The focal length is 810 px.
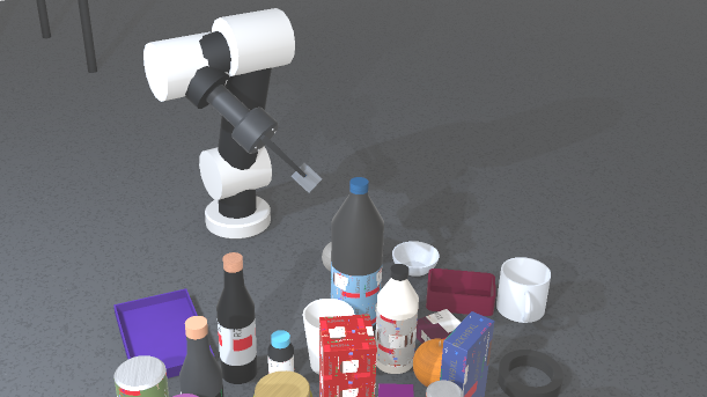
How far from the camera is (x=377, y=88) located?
96.40 inches

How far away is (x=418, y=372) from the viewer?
4.324ft

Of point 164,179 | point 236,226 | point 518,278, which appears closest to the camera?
point 518,278

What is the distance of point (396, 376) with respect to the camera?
136.7 centimetres

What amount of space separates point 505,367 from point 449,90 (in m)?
1.25

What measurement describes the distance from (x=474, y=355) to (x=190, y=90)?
67.4 cm

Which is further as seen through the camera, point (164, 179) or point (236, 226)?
point (164, 179)

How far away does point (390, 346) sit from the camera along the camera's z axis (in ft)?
4.41

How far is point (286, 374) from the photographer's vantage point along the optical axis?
1.22 m

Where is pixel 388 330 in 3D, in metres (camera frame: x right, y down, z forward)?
(0.057, 0.216, 1.329)

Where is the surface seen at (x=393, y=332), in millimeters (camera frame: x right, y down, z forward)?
(67, 220, 1328)

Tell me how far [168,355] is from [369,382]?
0.44m

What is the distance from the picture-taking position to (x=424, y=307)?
153.0 centimetres

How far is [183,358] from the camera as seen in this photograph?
139.2 cm

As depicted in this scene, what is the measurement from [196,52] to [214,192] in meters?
0.36

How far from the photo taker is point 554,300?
1557mm
